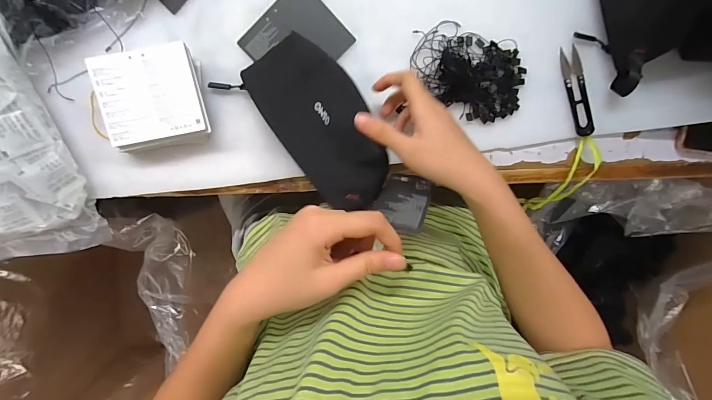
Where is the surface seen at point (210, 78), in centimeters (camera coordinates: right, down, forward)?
(-16.4, -13.7, 37.7)

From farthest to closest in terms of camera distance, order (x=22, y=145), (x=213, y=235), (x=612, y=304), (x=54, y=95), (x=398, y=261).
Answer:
1. (x=612, y=304)
2. (x=213, y=235)
3. (x=54, y=95)
4. (x=22, y=145)
5. (x=398, y=261)

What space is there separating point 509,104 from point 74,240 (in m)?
0.524

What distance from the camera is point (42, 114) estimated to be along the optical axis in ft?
1.167

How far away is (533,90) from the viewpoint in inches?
15.21

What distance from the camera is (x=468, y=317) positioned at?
0.890 feet

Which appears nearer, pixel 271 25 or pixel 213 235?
pixel 271 25

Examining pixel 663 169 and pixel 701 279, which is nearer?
pixel 663 169

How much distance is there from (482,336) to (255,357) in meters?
0.182

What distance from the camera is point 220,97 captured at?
1.262 ft

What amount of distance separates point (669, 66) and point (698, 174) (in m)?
0.140

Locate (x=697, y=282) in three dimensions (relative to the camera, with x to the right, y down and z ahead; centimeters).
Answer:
(67.3, 16.2, 65.8)

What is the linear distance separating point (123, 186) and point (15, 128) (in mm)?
105

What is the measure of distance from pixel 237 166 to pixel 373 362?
273mm

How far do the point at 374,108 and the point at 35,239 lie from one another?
418 mm

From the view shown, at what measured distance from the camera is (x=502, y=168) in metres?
0.406

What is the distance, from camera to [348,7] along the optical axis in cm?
37.2

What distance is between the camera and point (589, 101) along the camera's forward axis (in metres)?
0.387

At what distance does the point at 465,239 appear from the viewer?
0.421 m

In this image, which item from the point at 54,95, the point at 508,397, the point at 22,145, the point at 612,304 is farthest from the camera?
the point at 612,304

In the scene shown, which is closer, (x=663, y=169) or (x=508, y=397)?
(x=508, y=397)

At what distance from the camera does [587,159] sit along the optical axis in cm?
39.5

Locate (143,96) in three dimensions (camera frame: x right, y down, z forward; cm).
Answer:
(-22.4, -11.0, 35.2)
